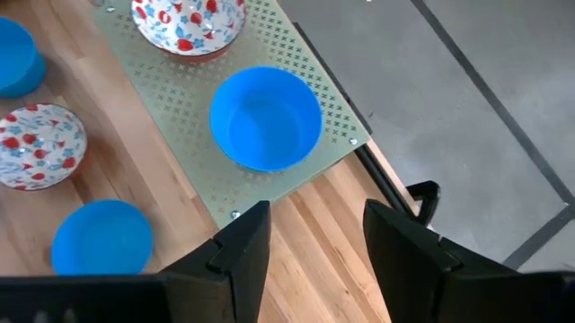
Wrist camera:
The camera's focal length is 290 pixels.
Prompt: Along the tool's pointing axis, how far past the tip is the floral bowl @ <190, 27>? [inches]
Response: 11.3

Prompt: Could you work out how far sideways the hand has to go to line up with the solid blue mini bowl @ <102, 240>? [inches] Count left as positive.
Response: 11.1

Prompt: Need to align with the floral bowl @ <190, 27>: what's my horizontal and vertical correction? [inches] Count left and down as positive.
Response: [5.2, -3.4]

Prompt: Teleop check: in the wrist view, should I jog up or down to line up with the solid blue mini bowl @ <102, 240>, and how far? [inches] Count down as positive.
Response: 7.6

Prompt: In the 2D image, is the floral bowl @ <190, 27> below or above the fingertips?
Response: above

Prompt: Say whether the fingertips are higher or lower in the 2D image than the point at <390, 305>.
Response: higher

